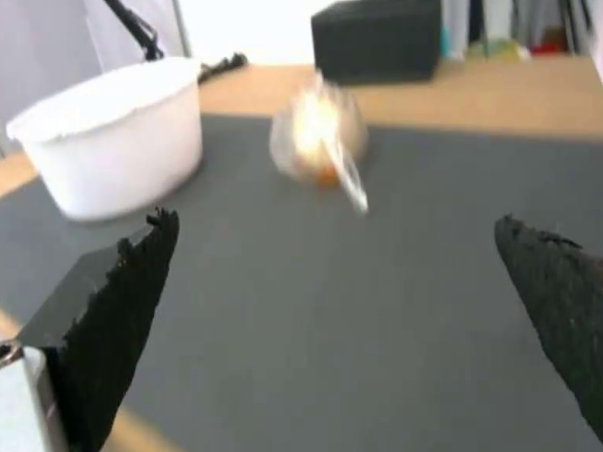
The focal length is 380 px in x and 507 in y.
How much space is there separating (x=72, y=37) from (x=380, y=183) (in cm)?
115.7

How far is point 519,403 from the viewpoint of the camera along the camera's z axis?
22.5 cm

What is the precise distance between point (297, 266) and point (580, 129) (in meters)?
0.34

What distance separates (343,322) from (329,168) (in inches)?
6.26

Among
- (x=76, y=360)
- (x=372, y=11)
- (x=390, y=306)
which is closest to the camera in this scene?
(x=76, y=360)

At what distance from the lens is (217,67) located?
929 mm

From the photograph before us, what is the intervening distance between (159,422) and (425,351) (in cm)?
18.8

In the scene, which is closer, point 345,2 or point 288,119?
point 288,119

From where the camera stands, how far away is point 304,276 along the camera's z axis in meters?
0.34

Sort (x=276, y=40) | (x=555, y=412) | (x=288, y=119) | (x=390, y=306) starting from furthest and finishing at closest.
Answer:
(x=276, y=40) → (x=288, y=119) → (x=390, y=306) → (x=555, y=412)

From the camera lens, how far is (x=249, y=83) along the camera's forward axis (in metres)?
0.82

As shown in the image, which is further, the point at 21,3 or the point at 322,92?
the point at 21,3

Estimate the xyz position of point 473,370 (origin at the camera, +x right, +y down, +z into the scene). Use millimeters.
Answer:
(111, 70, 245)

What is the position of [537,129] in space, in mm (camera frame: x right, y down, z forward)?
(276, -85, 444)

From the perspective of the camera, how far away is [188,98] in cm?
46.2

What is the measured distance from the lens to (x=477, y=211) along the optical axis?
0.36 metres

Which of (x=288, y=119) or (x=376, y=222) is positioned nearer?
(x=376, y=222)

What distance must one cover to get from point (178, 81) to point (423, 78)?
38.1cm

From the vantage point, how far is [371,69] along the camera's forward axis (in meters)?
0.65

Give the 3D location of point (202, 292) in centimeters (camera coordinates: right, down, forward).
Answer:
(-9.1, 4.6, 35.2)

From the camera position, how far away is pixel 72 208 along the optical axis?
46.0 centimetres

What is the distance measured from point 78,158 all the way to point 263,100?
36.3 cm

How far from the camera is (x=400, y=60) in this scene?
619mm
